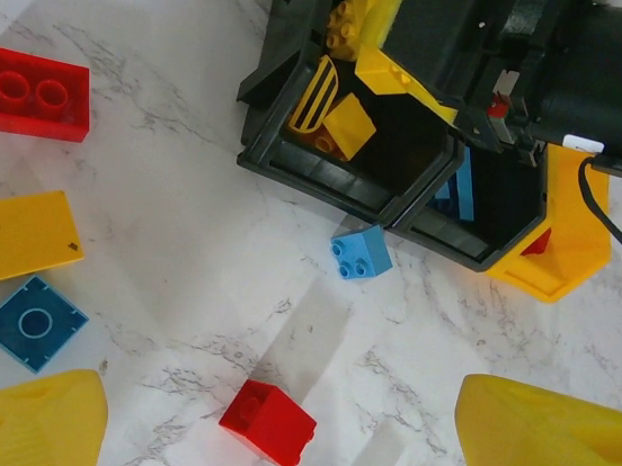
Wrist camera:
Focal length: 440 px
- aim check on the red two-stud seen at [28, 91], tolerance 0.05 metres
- No.
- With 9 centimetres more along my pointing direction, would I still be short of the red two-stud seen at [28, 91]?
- Yes.
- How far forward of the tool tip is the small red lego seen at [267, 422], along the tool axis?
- 9.5 centimetres.
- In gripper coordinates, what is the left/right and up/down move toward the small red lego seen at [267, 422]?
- Left by 0.8 centimetres, down by 12.2 centimetres.
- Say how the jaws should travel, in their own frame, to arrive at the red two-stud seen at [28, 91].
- Left by 11.6 centimetres, up by 4.1 centimetres, forward by 13.9 centimetres.
